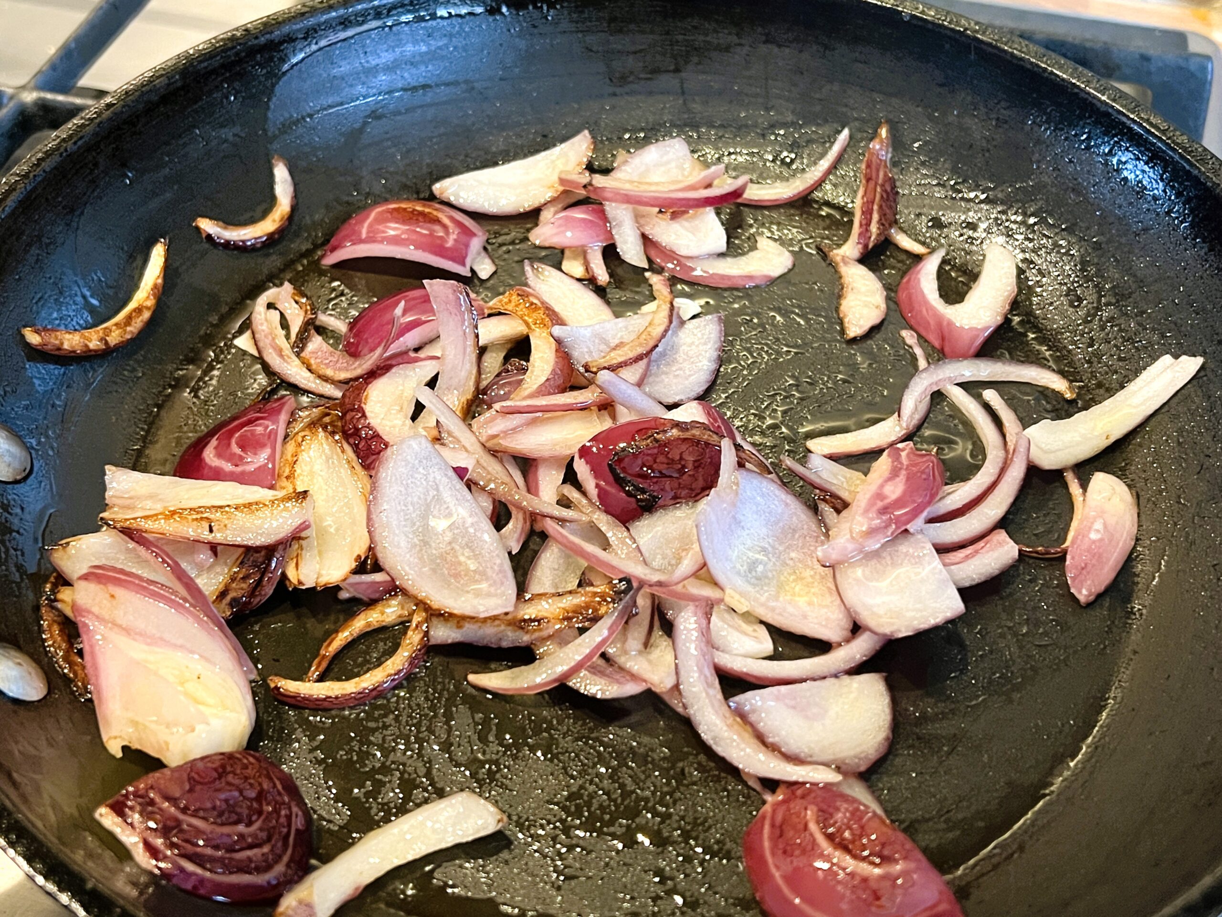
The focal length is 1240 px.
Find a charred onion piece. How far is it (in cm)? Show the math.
Position in the image: (374, 675)
Endpoints: (292, 706), (428, 618)
Size in pixels = √((428 − 292)² + (706 − 618)²) = 162 px
Actual size ≈ 3.2 cm
Depth = focal length × actual size ÷ size in pixels = 1240 × 3.2 ÷ 162 = 24.5 cm
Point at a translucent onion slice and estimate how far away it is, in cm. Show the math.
Position in the image: (1110, 416)
Endpoints: (1031, 462), (1204, 358)
Size in pixels = √((1204 − 1031)² + (462 − 358)²) = 202 px
Actual size ≈ 4.6 cm
Depth = focal length × actual size ÷ size in pixels = 1240 × 4.6 ÷ 202 = 28.2 cm
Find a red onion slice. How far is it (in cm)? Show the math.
Position in the image: (770, 553)
Endpoints: (721, 450), (831, 641)
Size in pixels = √((831 − 721)² + (641 − 450)²) = 220 px
Actual size ≈ 4.6 cm
Depth = focal length × actual size ÷ size in pixels = 1240 × 4.6 ÷ 220 = 25.9 cm
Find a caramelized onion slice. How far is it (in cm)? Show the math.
Position in the image: (114, 324)
Endpoints: (46, 352), (164, 280)
Size in pixels = √((164 − 46)² + (352 − 280)²) = 138 px
Actual size ≈ 3.3 cm
Depth = focal length × actual size ÷ size in pixels = 1240 × 3.3 ÷ 138 = 29.7 cm
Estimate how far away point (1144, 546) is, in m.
0.273
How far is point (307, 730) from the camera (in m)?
0.249
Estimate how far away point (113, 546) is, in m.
0.255
